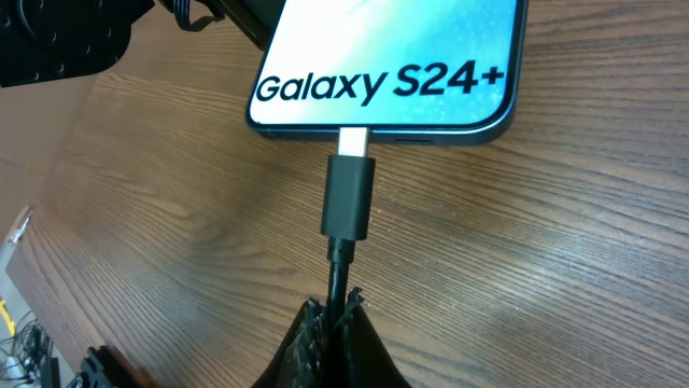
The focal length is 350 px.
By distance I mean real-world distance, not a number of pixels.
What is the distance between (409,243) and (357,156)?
0.21 m

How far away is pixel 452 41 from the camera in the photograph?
8.4cm

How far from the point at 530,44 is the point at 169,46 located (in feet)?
1.82

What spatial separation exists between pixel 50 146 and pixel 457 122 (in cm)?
92.3

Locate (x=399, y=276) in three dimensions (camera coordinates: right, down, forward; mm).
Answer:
(48, 69, 287)

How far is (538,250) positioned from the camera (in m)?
0.24

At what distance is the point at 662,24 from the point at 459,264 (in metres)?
0.22

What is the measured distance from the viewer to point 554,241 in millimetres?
239

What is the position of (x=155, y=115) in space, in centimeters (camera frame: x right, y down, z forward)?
(-29.4, -12.1, 55.0)

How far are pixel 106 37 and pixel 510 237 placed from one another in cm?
27.9

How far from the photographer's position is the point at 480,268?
25.8cm

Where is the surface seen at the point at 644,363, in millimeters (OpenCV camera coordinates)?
(176, 100, 202)

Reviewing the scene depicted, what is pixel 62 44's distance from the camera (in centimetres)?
16.6

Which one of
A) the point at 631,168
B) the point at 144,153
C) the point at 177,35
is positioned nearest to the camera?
the point at 631,168

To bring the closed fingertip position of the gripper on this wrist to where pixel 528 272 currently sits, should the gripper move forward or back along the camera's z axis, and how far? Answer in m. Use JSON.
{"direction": "forward", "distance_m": 0.148}

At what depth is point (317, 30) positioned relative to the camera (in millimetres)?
105

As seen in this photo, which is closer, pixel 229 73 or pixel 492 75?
pixel 492 75

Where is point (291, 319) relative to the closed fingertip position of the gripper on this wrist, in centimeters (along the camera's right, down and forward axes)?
(-4.7, 8.4, 23.2)

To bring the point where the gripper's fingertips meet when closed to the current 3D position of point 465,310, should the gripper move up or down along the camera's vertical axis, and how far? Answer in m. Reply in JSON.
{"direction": "down", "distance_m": 0.052}

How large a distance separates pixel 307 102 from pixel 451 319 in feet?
0.72

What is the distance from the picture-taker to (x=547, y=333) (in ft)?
0.75

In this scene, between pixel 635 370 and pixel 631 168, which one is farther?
pixel 631 168

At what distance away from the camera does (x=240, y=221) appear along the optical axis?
1.290ft

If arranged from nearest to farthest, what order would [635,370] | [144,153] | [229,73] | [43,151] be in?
[635,370]
[229,73]
[144,153]
[43,151]

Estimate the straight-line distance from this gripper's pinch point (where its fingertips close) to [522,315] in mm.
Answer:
195

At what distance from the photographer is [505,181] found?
0.873 feet

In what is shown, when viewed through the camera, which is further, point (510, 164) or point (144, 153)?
point (144, 153)
